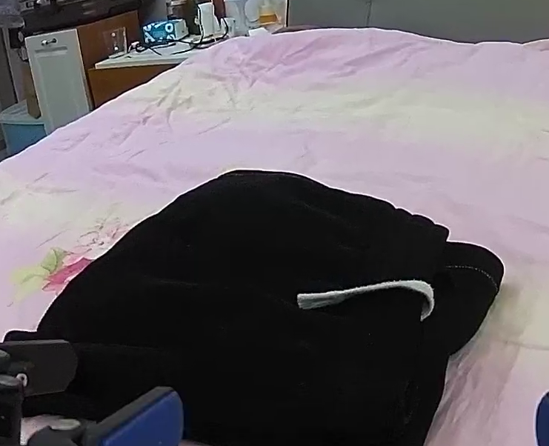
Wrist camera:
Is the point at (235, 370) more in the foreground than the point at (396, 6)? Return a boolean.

True

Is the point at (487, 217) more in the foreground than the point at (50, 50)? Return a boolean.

True

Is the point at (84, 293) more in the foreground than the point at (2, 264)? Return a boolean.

True

